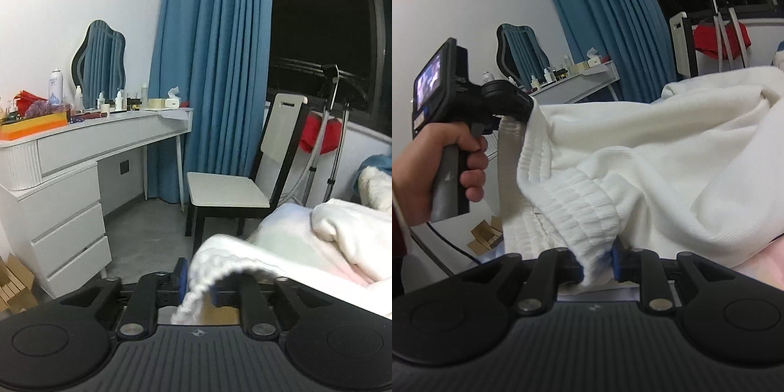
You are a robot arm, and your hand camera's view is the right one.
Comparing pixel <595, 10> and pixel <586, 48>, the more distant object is pixel <586, 48>.
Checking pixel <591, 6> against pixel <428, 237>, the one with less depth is pixel <428, 237>.
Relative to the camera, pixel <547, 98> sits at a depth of 1.39 m.
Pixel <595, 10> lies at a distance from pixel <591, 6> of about 0.04 m.
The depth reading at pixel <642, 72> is 1.55 m.
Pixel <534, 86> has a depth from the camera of 1.55 m.
